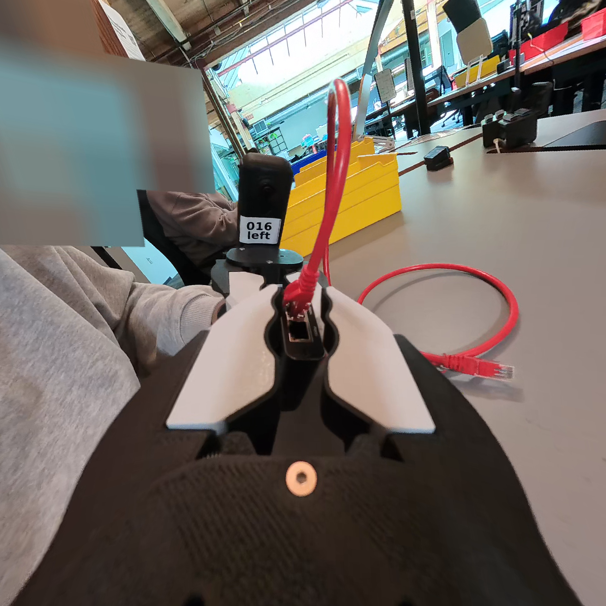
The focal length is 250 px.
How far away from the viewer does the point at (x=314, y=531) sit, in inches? It's about 1.7 in away.
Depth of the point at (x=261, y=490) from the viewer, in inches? 1.9 in from the camera.
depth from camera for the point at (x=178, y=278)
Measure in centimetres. 387.4 cm or so.
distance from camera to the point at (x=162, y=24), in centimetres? Around 404.9 cm.
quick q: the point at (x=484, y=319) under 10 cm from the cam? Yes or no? no
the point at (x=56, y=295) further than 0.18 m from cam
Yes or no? yes
